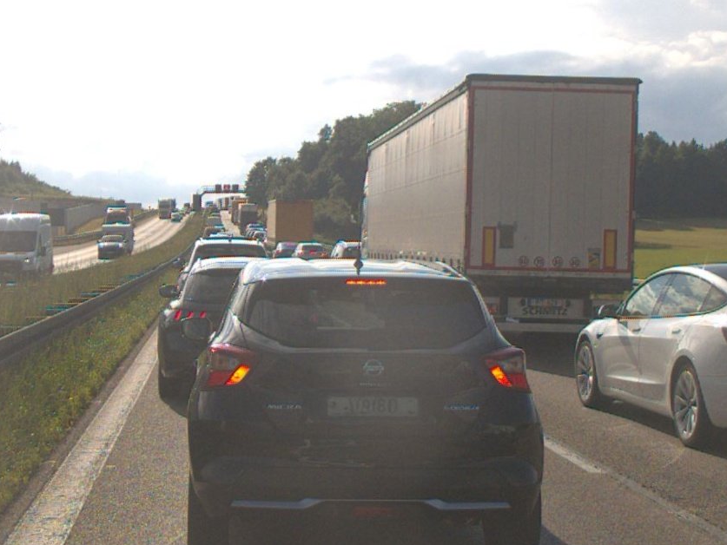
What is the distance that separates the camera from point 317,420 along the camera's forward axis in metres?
6.43

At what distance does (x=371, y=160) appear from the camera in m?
34.2

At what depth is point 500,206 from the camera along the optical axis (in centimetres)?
2114

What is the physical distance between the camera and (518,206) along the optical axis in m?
21.2

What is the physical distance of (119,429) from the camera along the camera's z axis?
38.6 ft

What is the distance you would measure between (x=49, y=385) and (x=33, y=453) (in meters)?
2.44

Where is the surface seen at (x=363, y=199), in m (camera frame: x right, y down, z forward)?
(-0.02, -1.85, 37.08)

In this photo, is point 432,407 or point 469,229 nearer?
point 432,407

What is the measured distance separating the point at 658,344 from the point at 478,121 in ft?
30.0

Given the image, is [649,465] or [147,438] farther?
[147,438]

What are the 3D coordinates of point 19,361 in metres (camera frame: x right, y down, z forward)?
(-3.21, 0.80, 12.93)

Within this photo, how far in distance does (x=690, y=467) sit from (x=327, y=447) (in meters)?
4.67

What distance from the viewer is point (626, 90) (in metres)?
21.3

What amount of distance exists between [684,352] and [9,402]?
5522mm

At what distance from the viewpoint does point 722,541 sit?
25.2 feet

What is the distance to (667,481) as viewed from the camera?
31.8ft

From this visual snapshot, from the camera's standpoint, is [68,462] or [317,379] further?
[68,462]

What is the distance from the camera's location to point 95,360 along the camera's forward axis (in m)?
16.5

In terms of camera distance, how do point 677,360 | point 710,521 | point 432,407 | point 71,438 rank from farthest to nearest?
point 677,360 → point 71,438 → point 710,521 → point 432,407

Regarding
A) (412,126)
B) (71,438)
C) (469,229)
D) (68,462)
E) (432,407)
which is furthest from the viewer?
(412,126)

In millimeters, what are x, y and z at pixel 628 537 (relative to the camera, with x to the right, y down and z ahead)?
(1424, 1366, 7753)

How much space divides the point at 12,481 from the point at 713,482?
4.58 m

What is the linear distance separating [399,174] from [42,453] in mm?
19476
